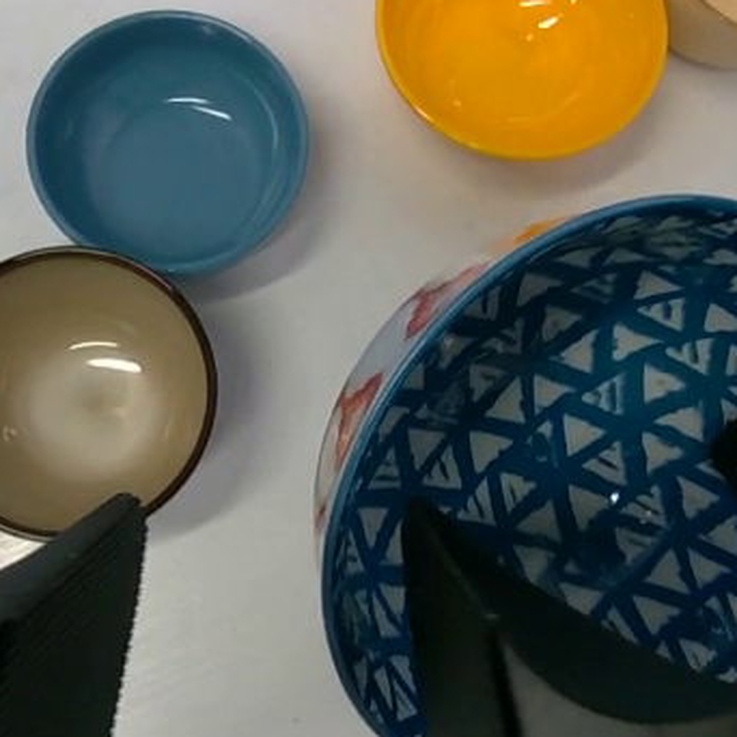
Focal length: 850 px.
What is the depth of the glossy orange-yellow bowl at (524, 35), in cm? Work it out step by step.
Real size ≈ 12.5 cm
Edges: (378, 24), (666, 24)
Apparent size = 666 - 378 = 288 px
Distance = focal length * real size / apparent size = 850 * 12.5 / 288 = 36.9 cm
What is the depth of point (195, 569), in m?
0.363
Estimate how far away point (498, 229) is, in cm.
39.5
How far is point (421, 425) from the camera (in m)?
0.183
